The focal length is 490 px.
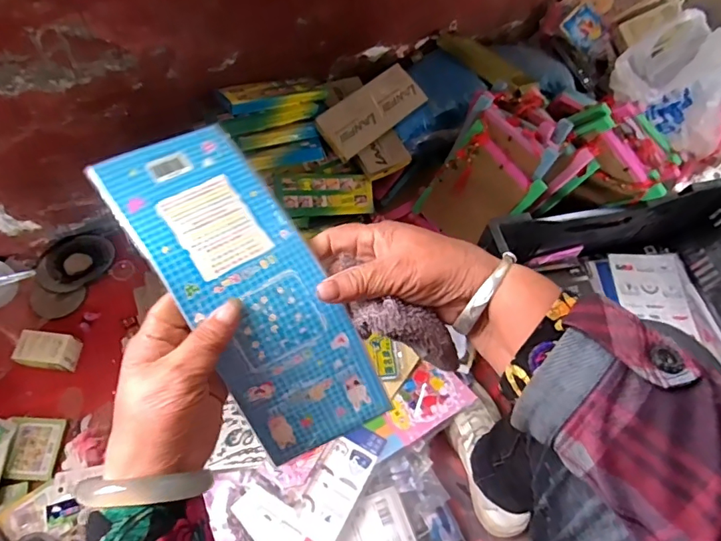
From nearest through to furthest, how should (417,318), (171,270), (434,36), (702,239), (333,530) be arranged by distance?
(171,270), (417,318), (333,530), (702,239), (434,36)

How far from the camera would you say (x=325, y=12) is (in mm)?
801

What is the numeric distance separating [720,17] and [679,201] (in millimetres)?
763

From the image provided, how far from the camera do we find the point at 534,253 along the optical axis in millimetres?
881

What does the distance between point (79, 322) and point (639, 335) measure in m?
0.84

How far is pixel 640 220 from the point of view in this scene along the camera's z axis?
85.0 cm

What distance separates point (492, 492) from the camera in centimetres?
65.3

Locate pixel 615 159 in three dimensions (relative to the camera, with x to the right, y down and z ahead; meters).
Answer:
(0.394, -0.173, 0.787)

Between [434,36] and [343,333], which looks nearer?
[343,333]

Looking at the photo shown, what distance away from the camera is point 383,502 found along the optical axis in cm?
68.1

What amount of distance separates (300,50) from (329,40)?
0.195 feet

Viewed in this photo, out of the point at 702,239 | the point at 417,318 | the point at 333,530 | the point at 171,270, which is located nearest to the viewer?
the point at 171,270

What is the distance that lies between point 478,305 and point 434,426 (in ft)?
1.51

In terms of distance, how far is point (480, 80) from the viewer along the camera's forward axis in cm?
93.0

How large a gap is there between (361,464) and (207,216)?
49.3 cm

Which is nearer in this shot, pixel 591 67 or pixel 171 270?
pixel 171 270

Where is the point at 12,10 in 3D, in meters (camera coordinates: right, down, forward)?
(-0.407, -0.305, 0.544)

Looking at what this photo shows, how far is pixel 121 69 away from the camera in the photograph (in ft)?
2.24

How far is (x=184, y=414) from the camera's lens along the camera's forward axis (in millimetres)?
263

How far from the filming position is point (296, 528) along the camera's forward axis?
0.63 metres

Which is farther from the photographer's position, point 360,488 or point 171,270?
point 360,488

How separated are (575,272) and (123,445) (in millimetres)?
807

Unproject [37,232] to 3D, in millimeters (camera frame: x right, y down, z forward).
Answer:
(-576, -68, 831)
